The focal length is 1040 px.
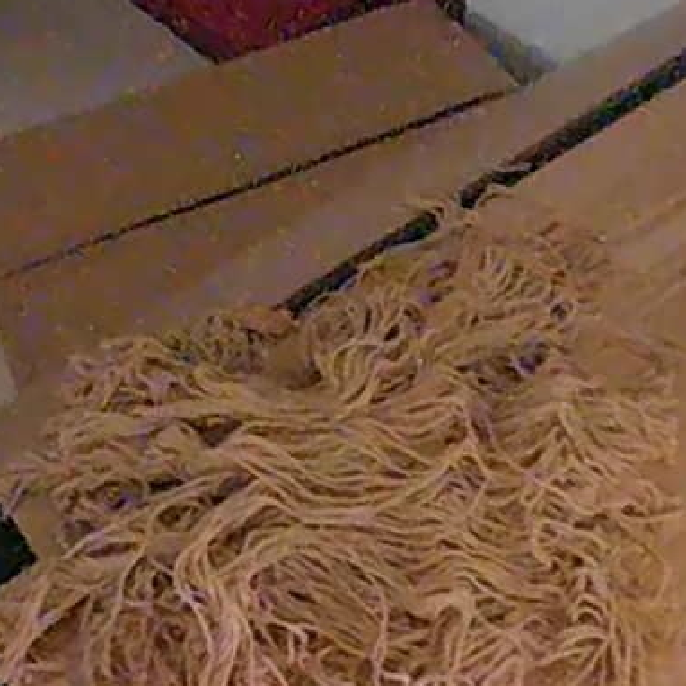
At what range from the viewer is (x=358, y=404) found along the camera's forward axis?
51.0 cm

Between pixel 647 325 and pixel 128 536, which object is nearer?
pixel 128 536

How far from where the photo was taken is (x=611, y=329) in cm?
59.0

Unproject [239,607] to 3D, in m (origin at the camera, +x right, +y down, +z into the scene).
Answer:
(-0.047, 0.119, 0.472)

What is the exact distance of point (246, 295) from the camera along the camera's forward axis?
76.0 centimetres

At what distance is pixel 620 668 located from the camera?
0.487 metres

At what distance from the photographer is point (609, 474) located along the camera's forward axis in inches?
20.78

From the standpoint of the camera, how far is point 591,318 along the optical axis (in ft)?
1.943

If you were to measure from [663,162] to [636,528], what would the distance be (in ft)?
0.876

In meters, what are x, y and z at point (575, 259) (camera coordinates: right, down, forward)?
(0.139, -0.051, 0.632)

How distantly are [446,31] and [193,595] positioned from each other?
1.558ft

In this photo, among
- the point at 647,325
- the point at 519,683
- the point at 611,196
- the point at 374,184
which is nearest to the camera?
the point at 519,683

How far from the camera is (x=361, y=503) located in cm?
48.8

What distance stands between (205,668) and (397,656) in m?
0.086

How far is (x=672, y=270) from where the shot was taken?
637 millimetres

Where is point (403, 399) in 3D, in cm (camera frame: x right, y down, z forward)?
(2.9, 2.7, 51.2)

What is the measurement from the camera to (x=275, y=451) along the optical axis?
0.497m

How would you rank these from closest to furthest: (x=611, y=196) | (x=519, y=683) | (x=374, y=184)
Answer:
(x=519, y=683), (x=611, y=196), (x=374, y=184)

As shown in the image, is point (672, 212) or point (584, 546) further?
point (672, 212)

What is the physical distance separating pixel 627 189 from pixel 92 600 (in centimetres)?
41.2

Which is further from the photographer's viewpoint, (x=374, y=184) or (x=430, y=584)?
(x=374, y=184)

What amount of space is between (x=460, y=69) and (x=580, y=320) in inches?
10.77

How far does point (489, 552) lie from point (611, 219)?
264 millimetres
